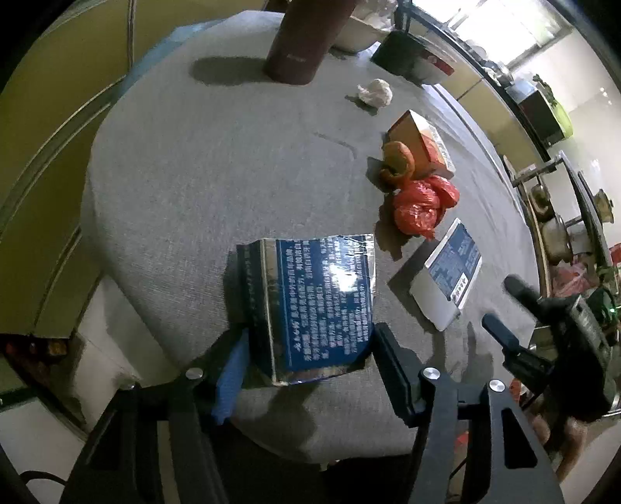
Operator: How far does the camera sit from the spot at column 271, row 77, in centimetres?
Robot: Around 20.3 centimetres
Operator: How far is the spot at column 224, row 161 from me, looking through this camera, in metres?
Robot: Around 0.156 metres
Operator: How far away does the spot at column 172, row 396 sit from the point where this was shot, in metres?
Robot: Around 0.060 metres
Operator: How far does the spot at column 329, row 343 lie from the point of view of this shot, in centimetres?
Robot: Around 10.4 centimetres
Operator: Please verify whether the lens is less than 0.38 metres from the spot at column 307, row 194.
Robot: Yes
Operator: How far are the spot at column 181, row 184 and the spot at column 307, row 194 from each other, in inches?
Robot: Around 3.7 inches
